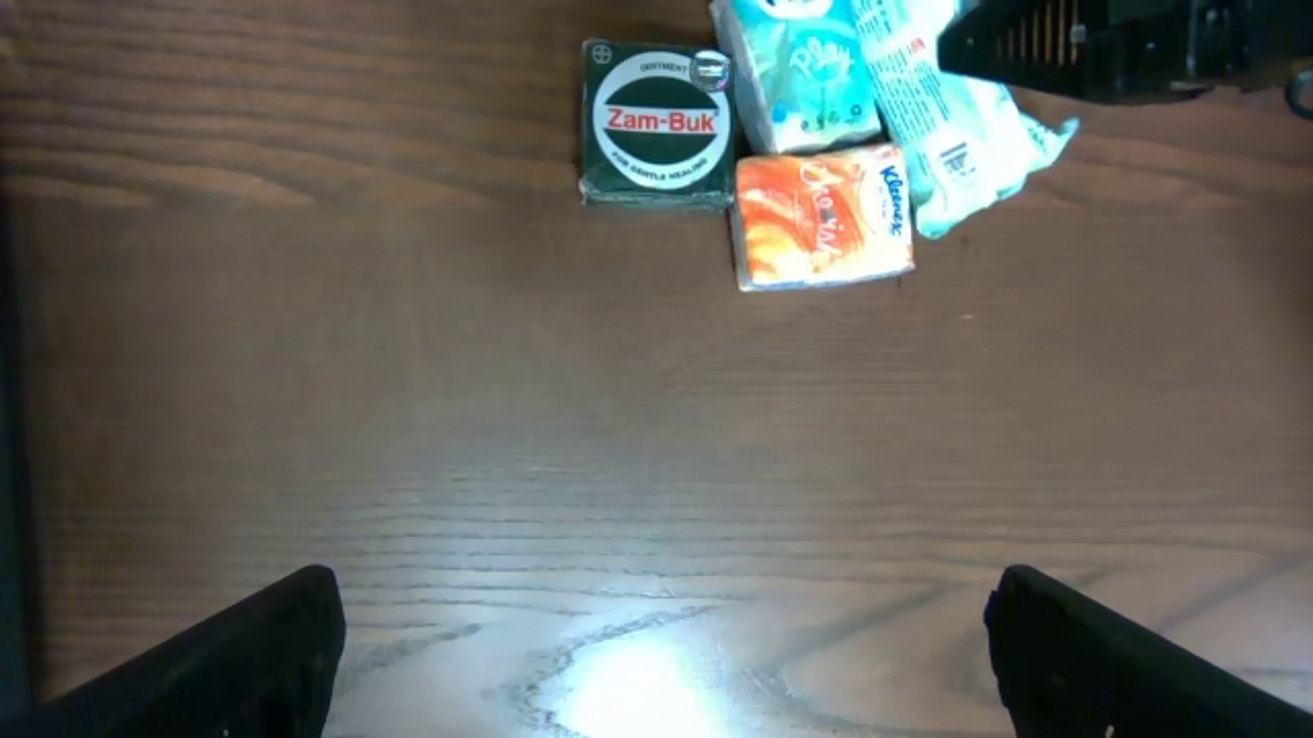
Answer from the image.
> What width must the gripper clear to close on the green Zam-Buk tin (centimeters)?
6.1
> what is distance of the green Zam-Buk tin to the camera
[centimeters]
26.9
